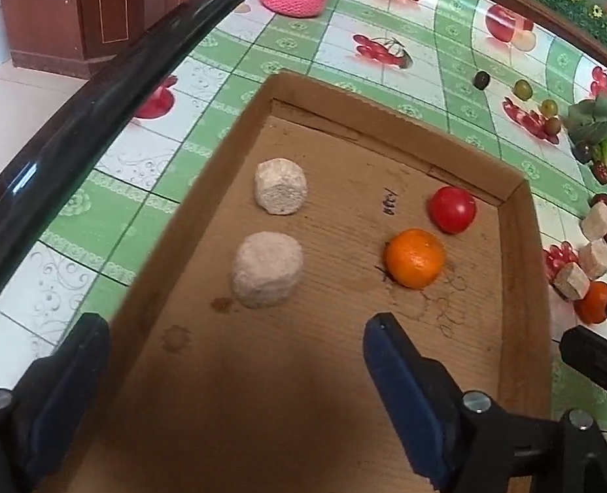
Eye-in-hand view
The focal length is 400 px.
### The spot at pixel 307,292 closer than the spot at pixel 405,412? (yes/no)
No.

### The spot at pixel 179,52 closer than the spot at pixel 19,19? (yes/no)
Yes.

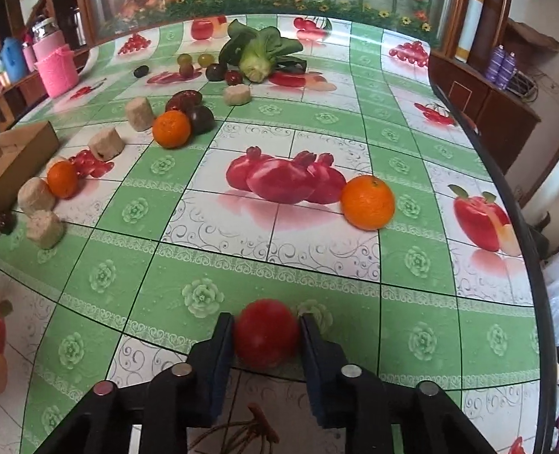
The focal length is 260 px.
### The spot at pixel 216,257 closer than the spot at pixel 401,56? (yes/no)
Yes.

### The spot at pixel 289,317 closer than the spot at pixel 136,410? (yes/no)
No.

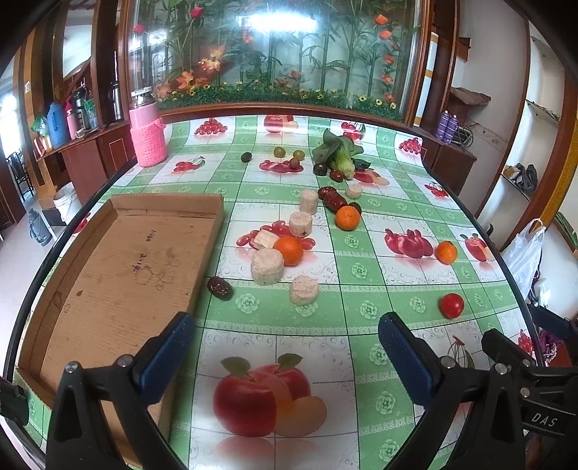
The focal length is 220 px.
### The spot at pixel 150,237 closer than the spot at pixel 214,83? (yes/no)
Yes.

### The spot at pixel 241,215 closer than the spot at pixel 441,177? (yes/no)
Yes.

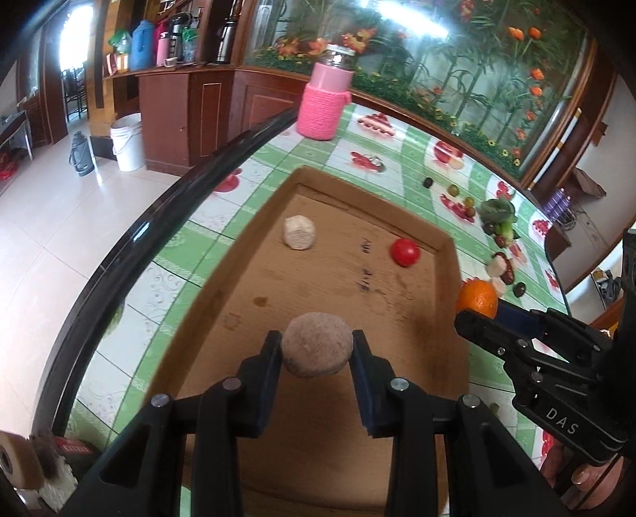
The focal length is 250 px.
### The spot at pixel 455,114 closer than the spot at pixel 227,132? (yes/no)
Yes.

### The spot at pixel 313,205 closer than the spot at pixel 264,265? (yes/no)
No.

